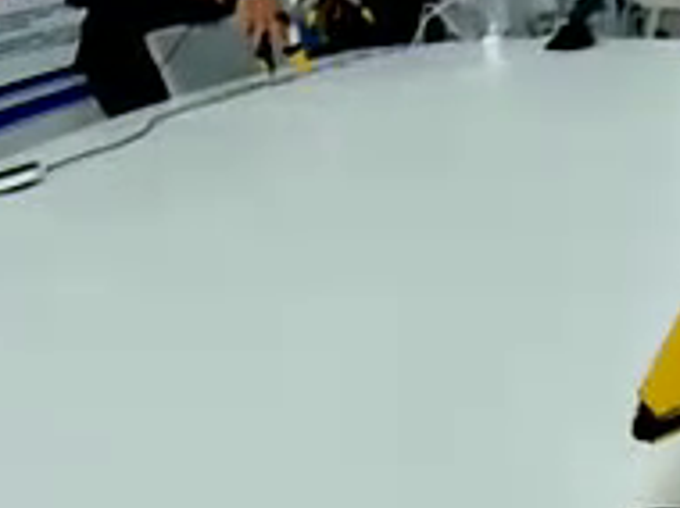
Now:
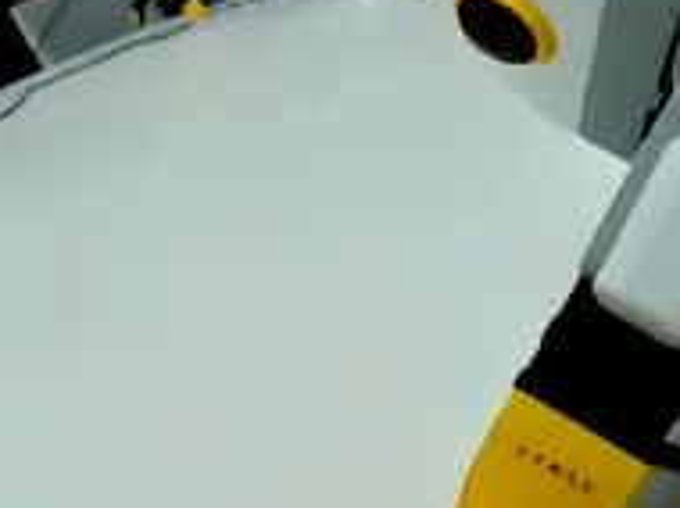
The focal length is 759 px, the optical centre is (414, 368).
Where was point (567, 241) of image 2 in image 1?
[647, 316]
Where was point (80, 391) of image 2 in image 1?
[177, 402]
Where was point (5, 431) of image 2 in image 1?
[102, 428]
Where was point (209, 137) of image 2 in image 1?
[326, 184]
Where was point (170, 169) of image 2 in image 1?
[285, 210]
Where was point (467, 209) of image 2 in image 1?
[558, 277]
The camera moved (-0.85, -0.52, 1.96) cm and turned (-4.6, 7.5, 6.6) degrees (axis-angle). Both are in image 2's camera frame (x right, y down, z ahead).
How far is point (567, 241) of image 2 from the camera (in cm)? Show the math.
In image 1: (647, 316)
Lens distortion: too large to triangulate
Depth by eye ≈ 30.7 cm
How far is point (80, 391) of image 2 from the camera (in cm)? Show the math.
In image 1: (177, 402)
Lens distortion: too large to triangulate
Depth by eye ≈ 26.4 cm
